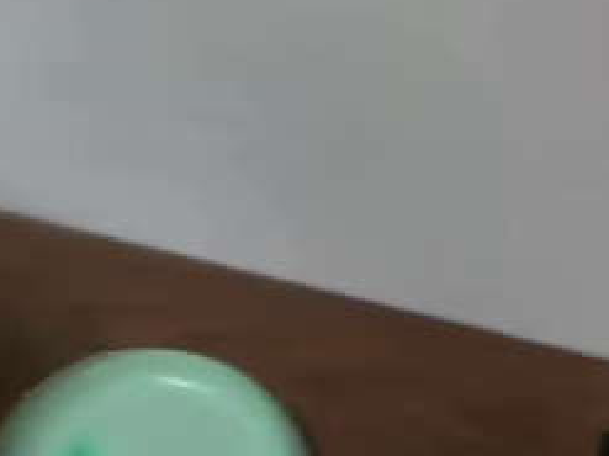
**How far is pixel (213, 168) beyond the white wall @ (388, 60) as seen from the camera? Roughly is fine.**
9 cm

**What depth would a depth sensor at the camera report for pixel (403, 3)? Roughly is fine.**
53 cm

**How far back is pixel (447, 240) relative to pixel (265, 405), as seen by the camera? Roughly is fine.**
11 cm

